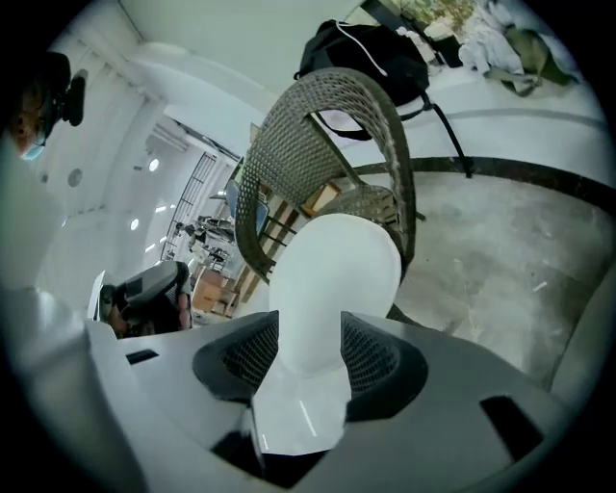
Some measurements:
Question: Estimate how far from the lens the spot at (275,164) is.
Answer: 16.8 inches.

Question: Any idea how far the spot at (249,192) is from the spot at (423,190)?
Answer: 30.3 inches.

Question: How much further from the lens than the spot at (342,128) is the spot at (212,311)?
Answer: 61.6 inches.

